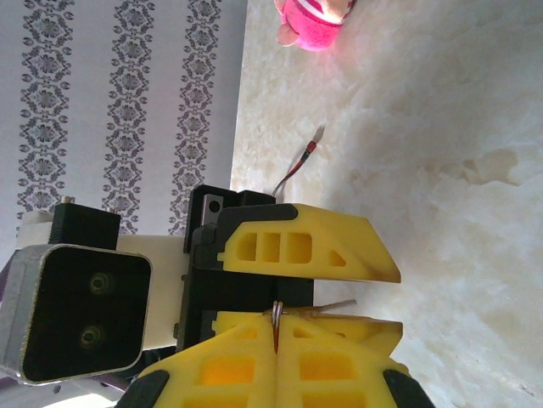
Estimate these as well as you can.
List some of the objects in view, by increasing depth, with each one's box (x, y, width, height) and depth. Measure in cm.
1. pink plush toy: [275, 0, 80, 51], 38.0 cm
2. red black wire: [272, 140, 45, 56], 44.7 cm

